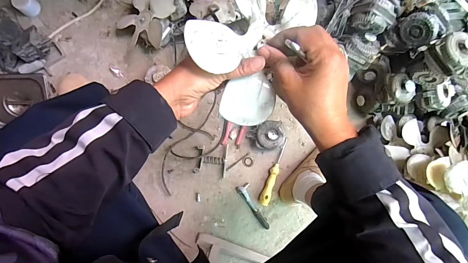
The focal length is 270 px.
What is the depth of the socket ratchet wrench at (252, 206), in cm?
78.5
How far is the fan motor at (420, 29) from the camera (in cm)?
63.2
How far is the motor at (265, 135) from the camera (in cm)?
77.2
